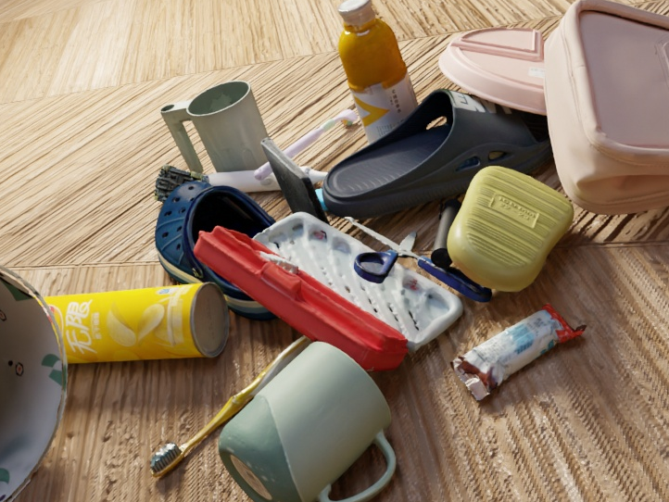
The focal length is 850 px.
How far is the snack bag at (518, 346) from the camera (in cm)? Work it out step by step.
Edges: (474, 398), (584, 326)
True span parallel to the image plane ≈ 10.2 cm
Apparent span = √((584 − 474)² + (398 − 326)²) = 131 px
Distance = focal length × true span / apparent span = 850 × 10.2 / 131 = 66.2 cm
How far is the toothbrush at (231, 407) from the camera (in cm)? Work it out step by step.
Edges: (151, 471), (305, 337)
True span parallel to the image plane ≈ 17.3 cm
Apparent span = √((305 − 151)² + (471 − 337)²) = 204 px
Distance = focal length × true span / apparent span = 850 × 17.3 / 204 = 72.1 cm
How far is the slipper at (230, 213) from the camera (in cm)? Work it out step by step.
Edges: (235, 188), (235, 313)
True span parallel to the image plane ≈ 12.9 cm
Apparent span = 313 − 188 = 125 px
Distance = focal length × true span / apparent span = 850 × 12.9 / 125 = 87.7 cm
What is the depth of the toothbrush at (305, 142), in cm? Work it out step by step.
Edges: (253, 176), (357, 112)
True span parallel to the image plane ≈ 14.7 cm
Apparent span = √((357 − 253)² + (176 − 112)²) = 122 px
Distance = focal length × true span / apparent span = 850 × 14.7 / 122 = 102.4 cm
